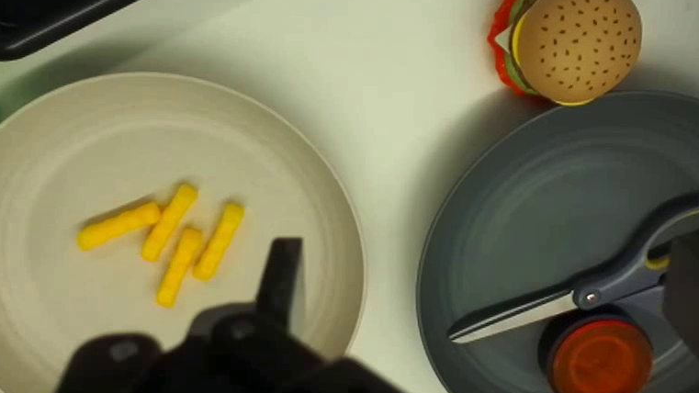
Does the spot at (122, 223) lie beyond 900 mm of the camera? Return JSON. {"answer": false}
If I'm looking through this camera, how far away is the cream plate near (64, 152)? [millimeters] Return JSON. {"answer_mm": 401}
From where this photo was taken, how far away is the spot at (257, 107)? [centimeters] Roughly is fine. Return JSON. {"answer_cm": 38}
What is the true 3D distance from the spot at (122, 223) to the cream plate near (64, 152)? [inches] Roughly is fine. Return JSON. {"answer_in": 2}
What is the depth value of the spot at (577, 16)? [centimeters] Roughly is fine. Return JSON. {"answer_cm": 35}
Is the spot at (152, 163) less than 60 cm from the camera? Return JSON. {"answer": true}
